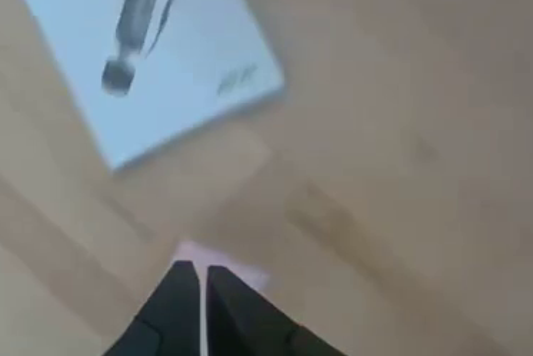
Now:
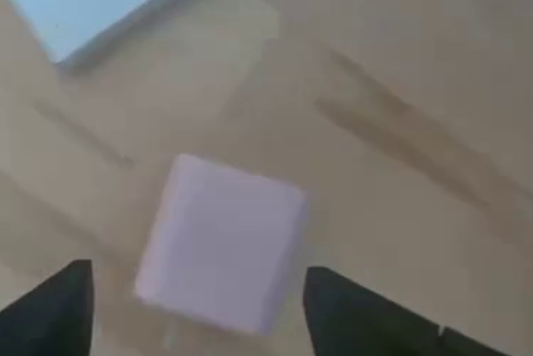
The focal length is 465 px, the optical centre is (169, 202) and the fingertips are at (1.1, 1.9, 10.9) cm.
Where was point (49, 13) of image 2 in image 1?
[111, 139]
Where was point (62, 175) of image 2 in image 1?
[103, 240]
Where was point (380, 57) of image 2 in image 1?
[339, 187]
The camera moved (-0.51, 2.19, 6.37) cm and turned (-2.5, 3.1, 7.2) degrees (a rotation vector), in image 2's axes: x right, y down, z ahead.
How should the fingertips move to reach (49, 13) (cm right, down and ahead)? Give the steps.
In image 1: (111, 139)
Lens distortion: small
With the camera's turn undone = (111, 139) rotated by (2.5, -3.1, -7.2) degrees = (76, 127)
Parallax in y = 127 - 13 = 114 px
Pixels from centre = 127 - 202 = -75 px
Depth = (focal length * move down - pixels from centre * move ahead) / parallax = (465 * 2.19 - (-75) * 6.37) / 114 = (1018.35 - (-477.75)) / 114 = 1496.1 / 114 = 13.1 cm
Right of the camera = (x - centre x) * depth / focal length = (49 - 169) * 13.1 / 465 = -3.4 cm
Down from the camera = (y - centre y) * depth / focal length = (13 - 202) * 13.1 / 465 = -5.3 cm
From the fingertips = (right, down, depth) - fingertips = (-3.4, -5.3, 13.1) - (1.1, 1.9, 10.9) = (-4.5, -7.2, 2.2) cm
Between the fingers? no
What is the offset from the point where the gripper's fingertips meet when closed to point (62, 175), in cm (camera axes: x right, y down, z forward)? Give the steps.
In image 1: (103, 240)
Lens distortion: small
With the camera's turn undone = (103, 240) rotated by (2.5, -3.1, -7.2) degrees = (81, 230)
Parallax in y = 230 - 175 = 55 px
Pixels from centre = 230 - 202 = 28 px
Depth = (focal length * move down - pixels from centre * move ahead) / parallax = (465 * 2.19 - 28 * 6.37) / 55 = (1018.35 - 178.36) / 55 = 839.99 / 55 = 15.3 cm
Right of the camera = (x - centre x) * depth / focal length = (62 - 169) * 15.3 / 465 = -3.5 cm
Down from the camera = (y - centre y) * depth / focal length = (175 - 202) * 15.3 / 465 = -0.9 cm
From the fingertips = (right, down, depth) - fingertips = (-3.5, -0.9, 15.3) - (1.1, 1.9, 10.9) = (-4.6, -2.8, 4.4) cm
Between the fingers? no
